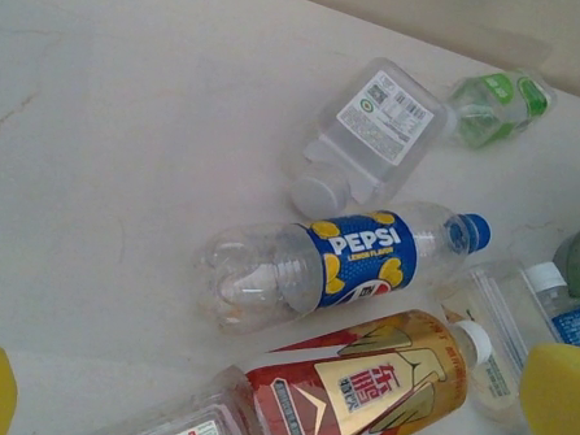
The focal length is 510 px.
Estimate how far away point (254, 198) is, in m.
0.38
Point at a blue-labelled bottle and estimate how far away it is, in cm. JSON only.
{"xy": [267, 275], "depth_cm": 28.7}
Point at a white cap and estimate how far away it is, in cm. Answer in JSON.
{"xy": [475, 331], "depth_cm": 33.6}
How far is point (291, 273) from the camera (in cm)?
29.3
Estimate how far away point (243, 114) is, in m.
0.42
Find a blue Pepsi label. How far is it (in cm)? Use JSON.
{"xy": [369, 249], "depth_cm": 32.1}
